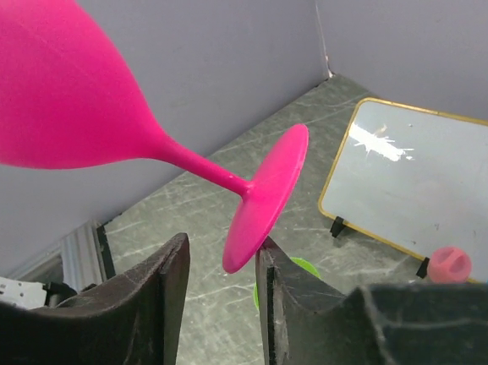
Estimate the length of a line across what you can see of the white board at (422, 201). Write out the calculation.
Actual size ≈ 20.9 cm
Opposite edges: (403, 250), (456, 116)
Apparent size = sqrt((456 - 403)^2 + (250 - 116)^2) = 144 px
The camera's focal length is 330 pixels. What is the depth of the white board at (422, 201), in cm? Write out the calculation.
Depth = focal length * actual size / apparent size = 330 * 20.9 / 144 = 47.9 cm
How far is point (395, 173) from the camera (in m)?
0.520
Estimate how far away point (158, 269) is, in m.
0.108
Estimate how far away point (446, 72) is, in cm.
54.1
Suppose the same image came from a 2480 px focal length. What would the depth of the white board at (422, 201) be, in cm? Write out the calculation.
Depth = focal length * actual size / apparent size = 2480 * 20.9 / 144 = 359.9 cm
